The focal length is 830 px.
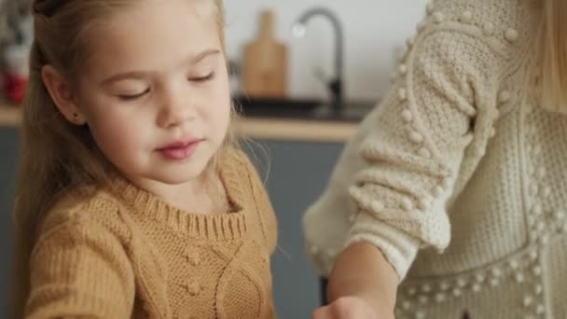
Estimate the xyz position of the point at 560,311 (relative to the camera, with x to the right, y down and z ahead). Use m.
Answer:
(0.33, 0.18, 0.98)

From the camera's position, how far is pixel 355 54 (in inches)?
113

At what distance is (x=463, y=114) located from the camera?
3.07ft

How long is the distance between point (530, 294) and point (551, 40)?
0.30m

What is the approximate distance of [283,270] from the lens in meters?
2.54

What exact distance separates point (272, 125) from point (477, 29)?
59.9 inches

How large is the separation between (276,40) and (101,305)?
7.23ft

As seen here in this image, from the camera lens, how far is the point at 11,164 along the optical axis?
243cm

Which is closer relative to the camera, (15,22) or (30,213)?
(30,213)

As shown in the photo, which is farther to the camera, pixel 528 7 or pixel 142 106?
pixel 528 7

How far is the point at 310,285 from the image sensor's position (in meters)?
2.55

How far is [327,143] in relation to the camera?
2467mm

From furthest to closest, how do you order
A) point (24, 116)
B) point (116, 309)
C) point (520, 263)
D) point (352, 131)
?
point (352, 131), point (520, 263), point (24, 116), point (116, 309)

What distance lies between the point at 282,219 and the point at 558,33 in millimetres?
1674

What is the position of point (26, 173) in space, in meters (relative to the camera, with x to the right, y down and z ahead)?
(-0.26, 0.01, 0.85)

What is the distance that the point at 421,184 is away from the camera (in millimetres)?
916

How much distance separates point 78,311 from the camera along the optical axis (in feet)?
2.21

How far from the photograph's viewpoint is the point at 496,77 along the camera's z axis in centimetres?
94

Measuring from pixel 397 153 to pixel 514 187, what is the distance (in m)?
0.16

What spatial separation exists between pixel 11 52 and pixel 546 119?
6.50ft

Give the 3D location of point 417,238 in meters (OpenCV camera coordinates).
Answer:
(0.15, 0.09, 0.91)

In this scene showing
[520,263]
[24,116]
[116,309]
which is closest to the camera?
[116,309]

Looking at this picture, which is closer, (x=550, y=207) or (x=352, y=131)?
(x=550, y=207)
